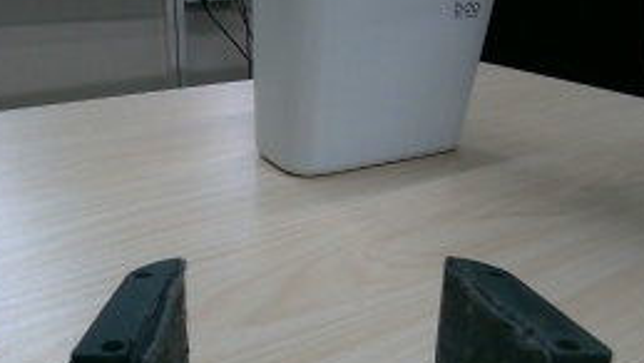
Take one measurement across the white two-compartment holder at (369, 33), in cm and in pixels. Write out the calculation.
Physical size ≈ 14.2 cm
Opposite edges: (254, 70), (473, 70)
Size in pixels = 473 - 254 = 219 px
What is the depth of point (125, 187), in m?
0.318
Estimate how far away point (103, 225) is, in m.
0.277
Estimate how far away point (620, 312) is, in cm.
22.5
